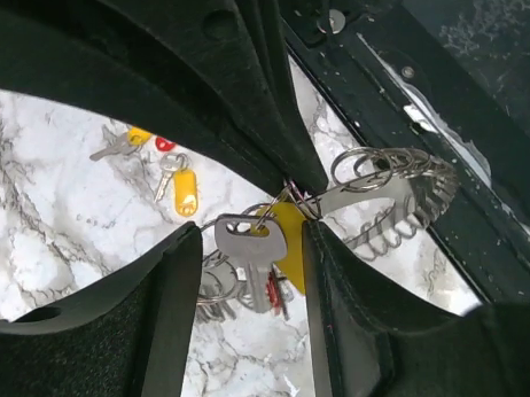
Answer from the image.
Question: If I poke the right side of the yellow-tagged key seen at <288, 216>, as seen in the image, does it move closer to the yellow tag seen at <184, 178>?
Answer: Yes

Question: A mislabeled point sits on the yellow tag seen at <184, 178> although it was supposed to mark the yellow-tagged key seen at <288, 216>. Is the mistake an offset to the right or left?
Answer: Left

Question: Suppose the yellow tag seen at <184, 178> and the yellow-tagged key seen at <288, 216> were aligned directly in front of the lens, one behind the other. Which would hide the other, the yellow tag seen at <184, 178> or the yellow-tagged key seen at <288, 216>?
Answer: The yellow-tagged key

